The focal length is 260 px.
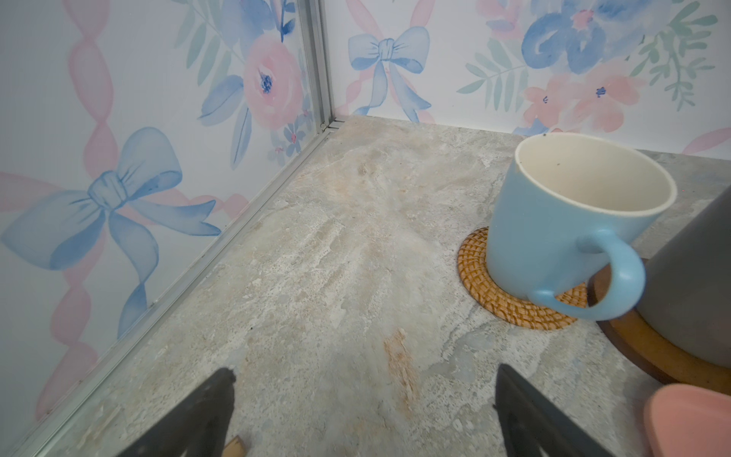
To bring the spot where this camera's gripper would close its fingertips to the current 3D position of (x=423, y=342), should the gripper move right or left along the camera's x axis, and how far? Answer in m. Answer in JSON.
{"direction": "right", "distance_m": 0.051}

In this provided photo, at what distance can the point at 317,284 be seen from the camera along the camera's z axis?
0.795ft

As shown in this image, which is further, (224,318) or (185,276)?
(185,276)

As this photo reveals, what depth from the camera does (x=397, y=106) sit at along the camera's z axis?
0.493 meters

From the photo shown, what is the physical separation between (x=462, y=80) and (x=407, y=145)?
14.6 centimetres

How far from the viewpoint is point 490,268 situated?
0.731ft

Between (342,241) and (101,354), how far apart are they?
0.254 m

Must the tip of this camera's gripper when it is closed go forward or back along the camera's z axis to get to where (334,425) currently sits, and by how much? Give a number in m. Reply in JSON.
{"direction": "forward", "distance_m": 0.075}

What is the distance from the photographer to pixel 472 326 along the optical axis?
209 mm

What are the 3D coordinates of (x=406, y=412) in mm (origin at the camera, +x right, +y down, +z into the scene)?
(31, 111, 172)

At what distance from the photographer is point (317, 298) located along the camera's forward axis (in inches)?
9.14

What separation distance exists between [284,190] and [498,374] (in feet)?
1.023

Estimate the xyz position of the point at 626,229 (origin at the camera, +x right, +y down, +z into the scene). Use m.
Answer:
(0.142, -0.003, 0.136)

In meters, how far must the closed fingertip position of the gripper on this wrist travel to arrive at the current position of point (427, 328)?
0.130

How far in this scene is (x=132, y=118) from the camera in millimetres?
237

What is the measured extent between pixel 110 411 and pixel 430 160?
0.405 meters

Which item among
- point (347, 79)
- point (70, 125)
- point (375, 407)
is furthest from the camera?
point (347, 79)

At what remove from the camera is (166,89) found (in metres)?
0.259

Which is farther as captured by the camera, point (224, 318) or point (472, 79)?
point (472, 79)

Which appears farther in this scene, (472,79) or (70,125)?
(472,79)

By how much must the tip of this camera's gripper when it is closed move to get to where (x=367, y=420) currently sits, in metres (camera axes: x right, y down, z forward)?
(0.006, 0.064, 0.076)

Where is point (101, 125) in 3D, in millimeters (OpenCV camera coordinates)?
(-218, -86, 216)

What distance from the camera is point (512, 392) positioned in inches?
3.25

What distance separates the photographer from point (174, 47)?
25.9cm

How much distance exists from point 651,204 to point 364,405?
208 mm

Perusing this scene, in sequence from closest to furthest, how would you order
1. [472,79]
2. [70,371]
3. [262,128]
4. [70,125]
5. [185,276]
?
1. [70,125]
2. [70,371]
3. [185,276]
4. [262,128]
5. [472,79]

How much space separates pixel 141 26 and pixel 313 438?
0.346 meters
